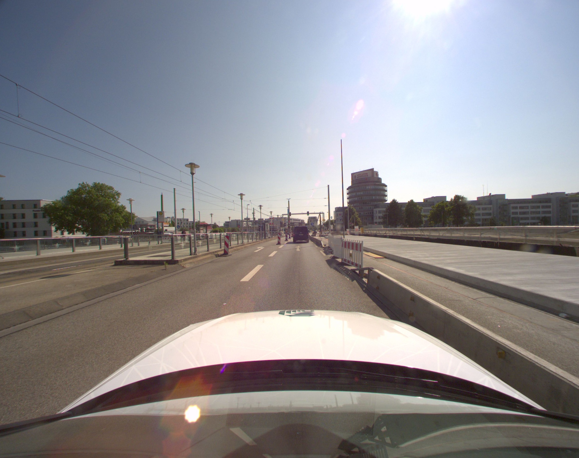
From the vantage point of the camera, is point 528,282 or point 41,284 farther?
point 41,284

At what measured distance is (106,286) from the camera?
5453 mm

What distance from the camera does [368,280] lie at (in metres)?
5.58

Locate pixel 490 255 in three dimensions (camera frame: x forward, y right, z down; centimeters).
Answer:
(892, 810, 113)

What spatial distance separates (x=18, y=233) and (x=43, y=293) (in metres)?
107

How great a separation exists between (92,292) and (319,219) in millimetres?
52525

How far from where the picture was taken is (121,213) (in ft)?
227

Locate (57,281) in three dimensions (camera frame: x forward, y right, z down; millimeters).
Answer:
(6151, -6717, 1509)

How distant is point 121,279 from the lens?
618 centimetres

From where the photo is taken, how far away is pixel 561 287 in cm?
451

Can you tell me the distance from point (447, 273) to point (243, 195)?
55.0 ft

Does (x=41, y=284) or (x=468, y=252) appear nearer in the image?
(x=41, y=284)

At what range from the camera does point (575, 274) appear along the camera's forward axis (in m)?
5.43

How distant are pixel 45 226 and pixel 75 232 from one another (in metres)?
10.1

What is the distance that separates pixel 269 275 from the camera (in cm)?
720

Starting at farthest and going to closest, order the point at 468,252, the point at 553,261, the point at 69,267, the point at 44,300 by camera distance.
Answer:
the point at 468,252, the point at 69,267, the point at 553,261, the point at 44,300

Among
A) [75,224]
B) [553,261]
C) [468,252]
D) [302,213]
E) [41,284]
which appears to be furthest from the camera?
[75,224]

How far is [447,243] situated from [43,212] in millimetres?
96313

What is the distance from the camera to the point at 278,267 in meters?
8.67

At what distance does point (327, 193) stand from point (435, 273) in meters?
34.9

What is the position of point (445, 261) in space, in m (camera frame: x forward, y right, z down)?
(8.06, 5.66, 1.24)

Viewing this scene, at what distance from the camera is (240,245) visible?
18342mm
